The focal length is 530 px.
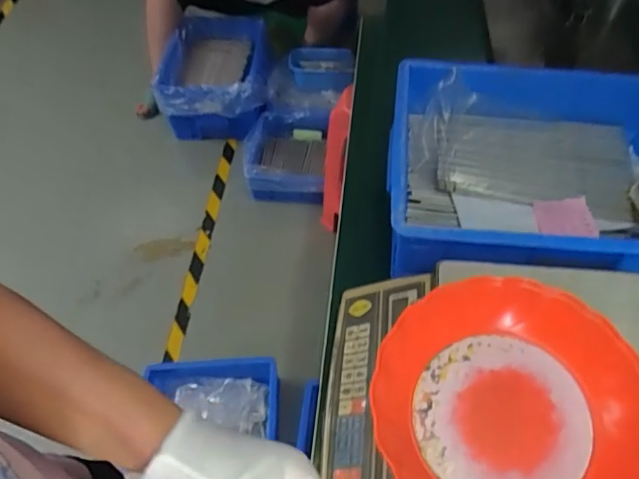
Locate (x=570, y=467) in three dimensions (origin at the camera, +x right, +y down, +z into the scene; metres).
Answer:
(0.192, 0.176, 0.376)

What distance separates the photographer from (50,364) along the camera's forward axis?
1.001 feet

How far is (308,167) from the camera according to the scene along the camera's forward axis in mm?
1496

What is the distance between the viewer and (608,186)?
62.8 cm

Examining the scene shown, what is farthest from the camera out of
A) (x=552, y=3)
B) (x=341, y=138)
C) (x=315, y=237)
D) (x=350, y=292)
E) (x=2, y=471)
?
(x=315, y=237)

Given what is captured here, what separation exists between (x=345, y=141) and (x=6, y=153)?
1.189 m

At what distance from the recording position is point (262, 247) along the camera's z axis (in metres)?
1.625

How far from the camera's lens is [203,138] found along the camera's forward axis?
1.645 meters

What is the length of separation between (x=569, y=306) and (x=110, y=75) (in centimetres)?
160.8

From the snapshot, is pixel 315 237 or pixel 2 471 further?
pixel 315 237

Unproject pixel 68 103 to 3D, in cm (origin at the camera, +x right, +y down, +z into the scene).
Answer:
(-75.0, -40.5, 176.6)

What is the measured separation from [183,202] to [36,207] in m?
0.484

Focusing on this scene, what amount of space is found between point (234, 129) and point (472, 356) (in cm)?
125.7

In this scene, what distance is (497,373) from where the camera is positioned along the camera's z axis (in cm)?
42.7

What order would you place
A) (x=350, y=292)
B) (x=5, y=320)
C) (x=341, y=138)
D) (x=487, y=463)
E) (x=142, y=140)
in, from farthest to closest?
(x=142, y=140) → (x=341, y=138) → (x=350, y=292) → (x=487, y=463) → (x=5, y=320)

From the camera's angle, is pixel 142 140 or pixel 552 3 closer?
pixel 552 3

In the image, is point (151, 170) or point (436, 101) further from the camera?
point (151, 170)

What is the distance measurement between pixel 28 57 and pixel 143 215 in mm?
571

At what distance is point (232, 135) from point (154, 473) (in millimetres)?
1406

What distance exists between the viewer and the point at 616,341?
0.390 m

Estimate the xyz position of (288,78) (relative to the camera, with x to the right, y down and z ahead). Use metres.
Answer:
(-0.079, -0.459, 1.593)

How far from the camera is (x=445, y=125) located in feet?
2.212

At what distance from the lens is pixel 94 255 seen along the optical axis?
1.856 m
